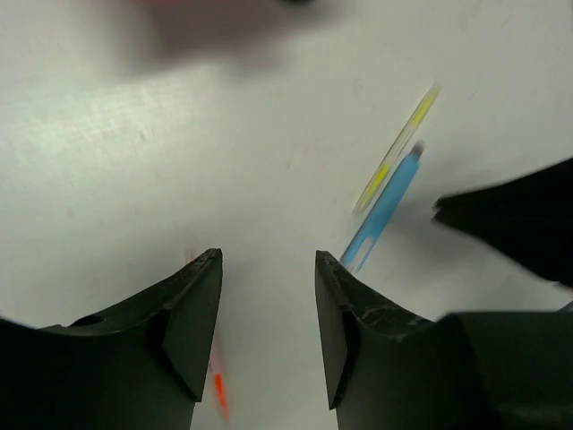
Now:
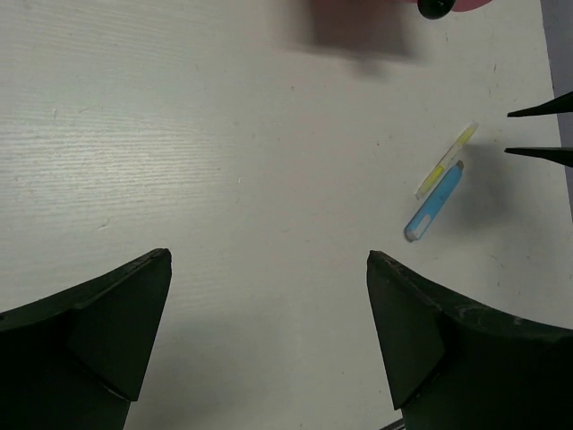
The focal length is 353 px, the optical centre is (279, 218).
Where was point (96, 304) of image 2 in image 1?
on the gripper
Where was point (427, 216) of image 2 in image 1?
[368, 239]
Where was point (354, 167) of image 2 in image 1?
[255, 208]
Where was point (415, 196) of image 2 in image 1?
[352, 215]
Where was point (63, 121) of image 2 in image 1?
out of view
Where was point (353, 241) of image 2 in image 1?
[267, 298]
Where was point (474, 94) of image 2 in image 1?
[434, 42]
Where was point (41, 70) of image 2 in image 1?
out of view
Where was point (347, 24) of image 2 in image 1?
[214, 6]
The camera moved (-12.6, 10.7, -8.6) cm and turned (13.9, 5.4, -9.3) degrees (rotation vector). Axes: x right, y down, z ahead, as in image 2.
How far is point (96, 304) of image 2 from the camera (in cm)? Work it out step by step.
Same point in image 1: it moves with the camera, so can't triangulate
Depth by eye ≈ 9.1 cm
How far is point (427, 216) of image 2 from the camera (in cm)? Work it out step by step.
Same point in image 1: (368, 239)
Lens distortion: small
Corrected for the turn = (368, 239) rotated by (-13.9, -5.4, 9.3) degrees = (325, 339)
Disparity in y = 339 - 216 = 123 px
Pixels from centre = 339 - 218 = 121 px
Depth = (focal length × move down - pixels from centre × move ahead) / disparity = (353 × 10.7 - 121 × (-8.6)) / 123 = (3777.1 - (-1040.6)) / 123 = 4817.7 / 123 = 39.2 cm
